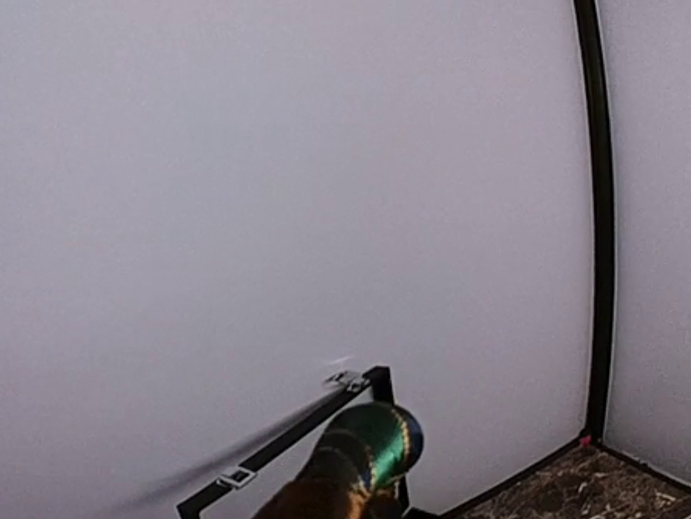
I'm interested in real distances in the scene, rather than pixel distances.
line length pixel (330, 17) to pixel (421, 281) - 373 millimetres
line length pixel (594, 263) to pixel (229, 128) - 712 millimetres
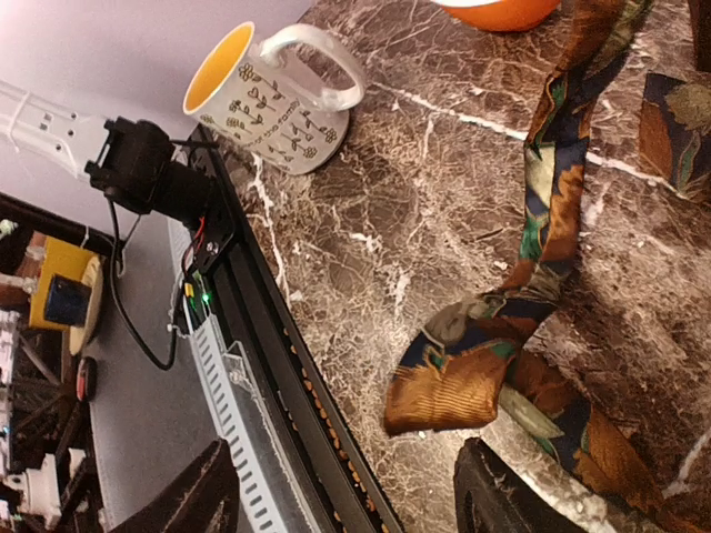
line length pixel (47, 310) to pixel (269, 472) - 552 millimetres
line length pixel (363, 513) to pixel (440, 198) - 205 millimetres
